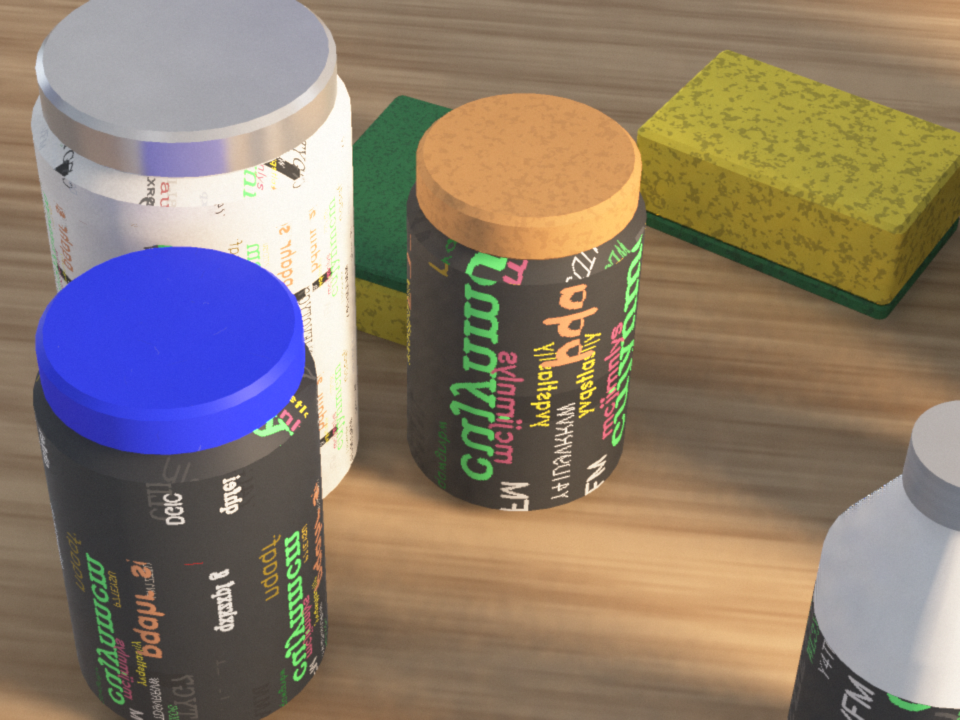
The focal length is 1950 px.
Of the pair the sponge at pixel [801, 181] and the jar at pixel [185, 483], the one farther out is the sponge.
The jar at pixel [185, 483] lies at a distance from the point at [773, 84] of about 33.5 centimetres.
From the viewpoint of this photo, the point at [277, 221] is 52.4 centimetres away.
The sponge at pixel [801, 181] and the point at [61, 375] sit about 30.4 centimetres from each other.
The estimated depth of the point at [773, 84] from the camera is 72.2 centimetres.
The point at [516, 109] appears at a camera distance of 57.2 centimetres.
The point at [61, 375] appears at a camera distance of 47.0 centimetres.
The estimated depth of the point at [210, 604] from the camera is 50.3 centimetres.
